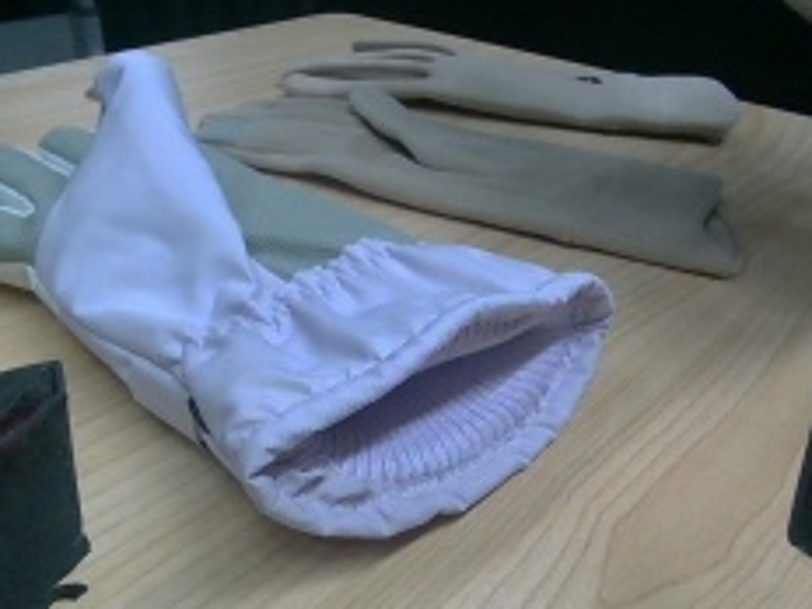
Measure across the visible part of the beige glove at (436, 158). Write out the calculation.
Real size ≈ 22.7 cm
Edges: (236, 108), (729, 231)
Apparent size = √((729 − 236)² + (231 − 108)²) = 508 px
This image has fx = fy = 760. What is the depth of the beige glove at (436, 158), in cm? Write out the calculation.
Depth = focal length × real size ÷ apparent size = 760 × 22.7 ÷ 508 = 34.0 cm
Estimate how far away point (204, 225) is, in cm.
20.1
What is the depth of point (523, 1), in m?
0.713
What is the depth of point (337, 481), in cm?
15.5
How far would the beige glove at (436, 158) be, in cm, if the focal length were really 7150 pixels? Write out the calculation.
Depth = focal length × real size ÷ apparent size = 7150 × 22.7 ÷ 508 = 319.5 cm
